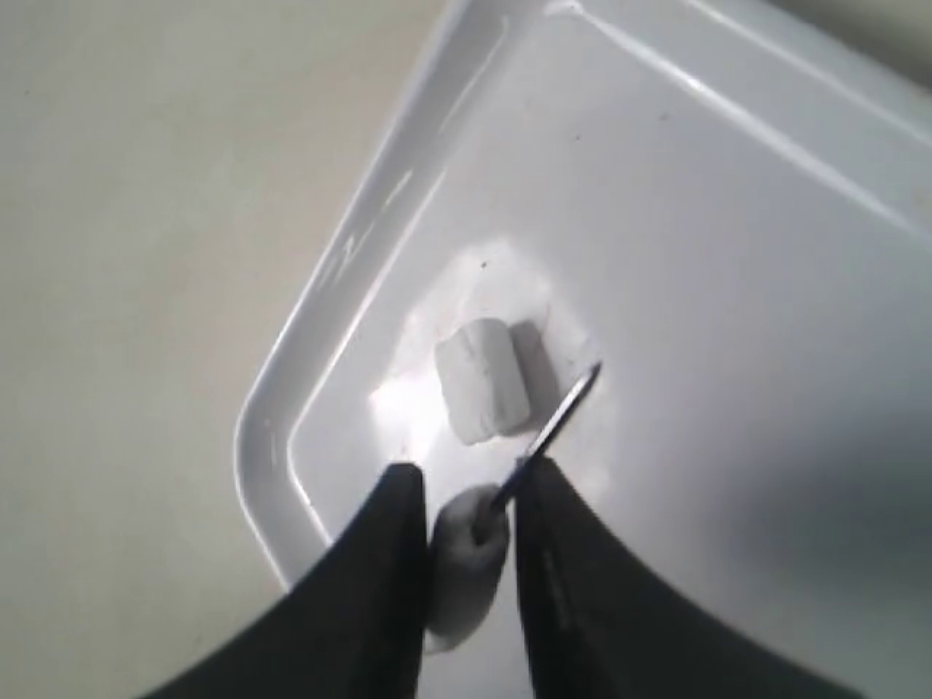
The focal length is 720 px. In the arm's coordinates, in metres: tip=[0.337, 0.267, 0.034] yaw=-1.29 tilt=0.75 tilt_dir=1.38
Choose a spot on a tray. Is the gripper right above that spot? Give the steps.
Tray: at (677, 188)
Spot straight below the gripper: (619, 464)
Gap right in the picture: about 0.010 m
Gap up in the picture: about 0.062 m
Picture right, in the arm's axes = (cos(yaw), sin(yaw)) = (cos(-1.29), sin(-1.29)) = (0.277, -0.961)
Picture up, in the arm's axes = (-sin(yaw), cos(yaw)) = (0.961, 0.277)
Move = gap right * picture right + gap up * picture up = 0.010 * (0.277, -0.961) + 0.062 * (0.961, 0.277) = (0.062, 0.008) m
Goal = tip + move = (0.337, 0.267) + (0.062, 0.008) = (0.399, 0.275) m
Distance to move = sqrt(0.062^2 + 0.008^2) = 0.063 m
Lined up (within 0.02 m)? 0.063 >= 0.02, so no
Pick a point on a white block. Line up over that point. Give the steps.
White block: at (476, 363)
Spot straight below the gripper: (619, 464)
Gap right in the picture: about -0.031 m
Gap up in the picture: about 0.022 m
Picture right, in the arm's axes = (cos(yaw), sin(yaw)) = (cos(-1.29), sin(-1.29)) = (0.277, -0.961)
Picture up, in the arm's axes = (-sin(yaw), cos(yaw)) = (0.961, 0.277)
Move = gap right * picture right + gap up * picture up = -0.031 * (0.277, -0.961) + 0.022 * (0.961, 0.277) = (0.013, 0.036) m
Goal = tip + move = (0.337, 0.267) + (0.013, 0.036) = (0.350, 0.303) m
Distance to move = sqrt(0.013^2 + 0.036^2) = 0.038 m
Already lined up (within 0.02 m)? 0.038 >= 0.02, so no
